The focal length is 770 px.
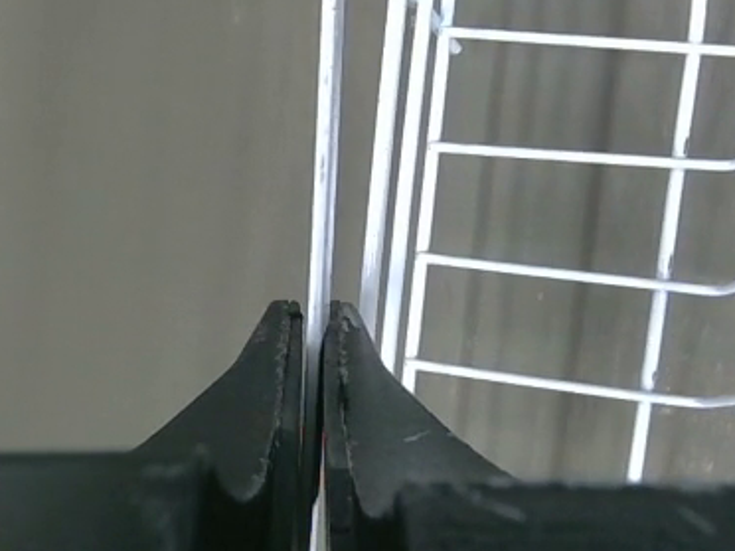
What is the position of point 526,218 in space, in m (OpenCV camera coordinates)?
(0.048, -0.018, 0.237)

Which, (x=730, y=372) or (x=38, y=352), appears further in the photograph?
(x=38, y=352)

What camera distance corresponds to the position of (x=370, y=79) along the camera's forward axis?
9.24 inches

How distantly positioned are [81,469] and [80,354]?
24.8cm

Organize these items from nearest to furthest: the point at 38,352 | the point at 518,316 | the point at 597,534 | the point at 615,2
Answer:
1. the point at 597,534
2. the point at 615,2
3. the point at 518,316
4. the point at 38,352

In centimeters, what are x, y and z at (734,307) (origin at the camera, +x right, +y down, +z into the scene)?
(10.7, 0.9, 23.4)

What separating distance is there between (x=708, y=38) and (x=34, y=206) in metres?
0.219

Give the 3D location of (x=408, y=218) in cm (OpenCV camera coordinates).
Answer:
(1.2, -1.8, 23.8)

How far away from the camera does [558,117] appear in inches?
9.08

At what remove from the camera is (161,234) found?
0.253m

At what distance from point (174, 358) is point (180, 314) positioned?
0.051ft

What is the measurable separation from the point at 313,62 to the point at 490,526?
218 millimetres

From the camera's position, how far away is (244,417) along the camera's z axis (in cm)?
9.0

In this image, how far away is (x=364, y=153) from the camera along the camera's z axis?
239 millimetres

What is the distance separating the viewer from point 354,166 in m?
0.240

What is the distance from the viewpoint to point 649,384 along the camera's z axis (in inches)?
9.51

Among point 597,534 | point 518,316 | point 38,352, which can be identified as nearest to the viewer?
point 597,534

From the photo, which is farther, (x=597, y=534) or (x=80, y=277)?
(x=80, y=277)

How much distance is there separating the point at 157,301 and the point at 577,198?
0.139 meters

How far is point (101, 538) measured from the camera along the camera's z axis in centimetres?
3.2

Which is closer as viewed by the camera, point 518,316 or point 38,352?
point 518,316

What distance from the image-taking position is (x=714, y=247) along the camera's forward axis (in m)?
0.232

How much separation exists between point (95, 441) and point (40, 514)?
256mm
